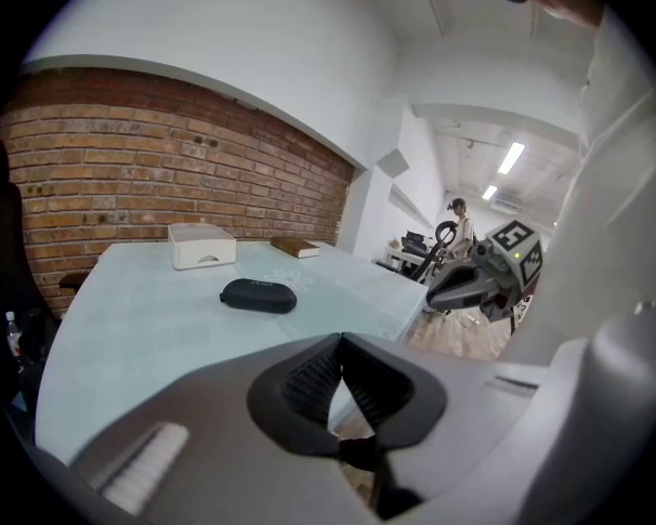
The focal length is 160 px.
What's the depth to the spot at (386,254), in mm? Roughly 1837 millimetres from the viewpoint.
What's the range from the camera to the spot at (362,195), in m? It's about 1.214 metres away.
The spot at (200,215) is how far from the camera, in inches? 24.5 inches, roughly.
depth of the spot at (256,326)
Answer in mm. That's 292 millimetres.
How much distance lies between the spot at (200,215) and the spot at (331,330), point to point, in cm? That's roughly 74.1 centimetres.
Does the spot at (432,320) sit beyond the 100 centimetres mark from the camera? yes
